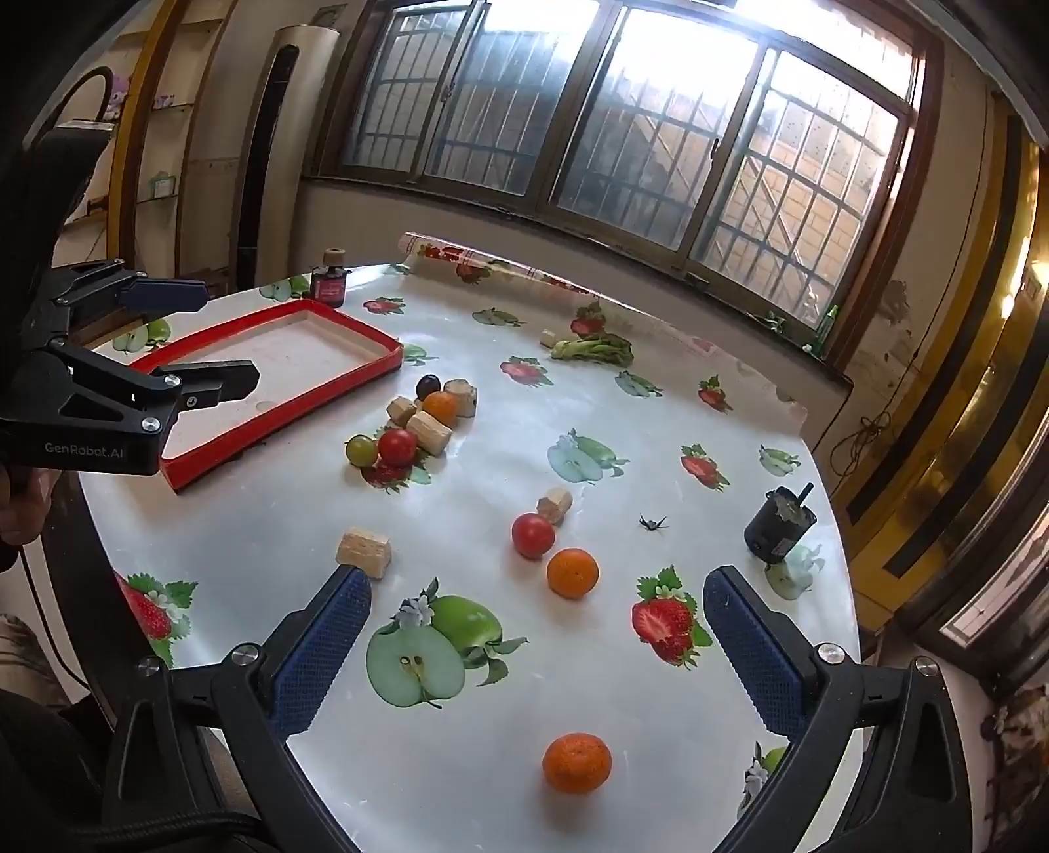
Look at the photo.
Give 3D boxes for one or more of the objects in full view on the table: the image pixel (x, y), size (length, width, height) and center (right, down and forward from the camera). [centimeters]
orange tangerine: [574, 763], [3.3, 3.3, 3.3], [2.3, 17.9, 15.6] cm
orange tangerine: [572, 573], [3.4, 2.4, 2.9], [3.2, 10.6, 27.0] cm
red tomato: [532, 535], [3.1, 2.1, 2.5], [0.4, 8.4, 29.2] cm
green grape: [362, 451], [2.7, 1.6, 2.2], [-13.6, 2.3, 31.4] cm

